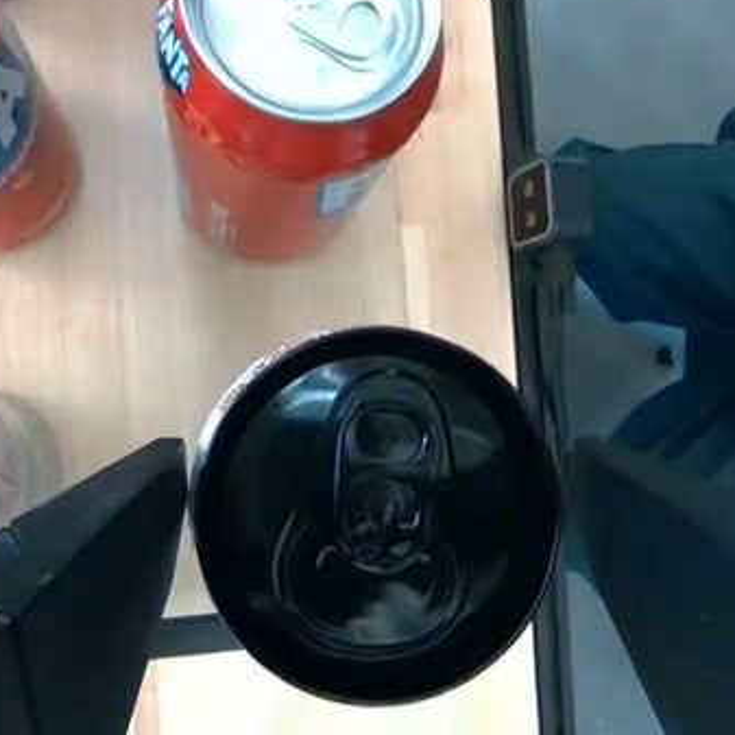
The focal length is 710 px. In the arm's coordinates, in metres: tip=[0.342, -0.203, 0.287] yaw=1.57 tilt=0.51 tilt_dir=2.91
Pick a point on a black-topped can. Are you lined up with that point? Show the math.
Black-topped can: pixel (371, 550)
Where the gripper would land: (386, 471)
Offset right in the picture ~ -0.003 m
Offset up in the picture ~ -0.012 m
Picture right, in the arm's axes = (cos(yaw), sin(yaw)) = (cos(1.57), sin(1.57)) = (0.001, 1.000)
Picture up, in the arm's axes = (-sin(yaw), cos(yaw)) = (-1.000, 0.001)
Move = offset right * picture right + offset up * picture up = -0.003 * (0.001, 1.000) + (-0.012) * (-1.000, 0.001) = (0.012, -0.003) m
Target = tip + move = (0.342, -0.203) + (0.012, -0.003) = (0.354, -0.206) m
Length of the move = sqrt(0.012**2 + (-0.003)**2) = 0.012 m
Lined up (within 0.02 m)? 0.012 < 0.02, so yes
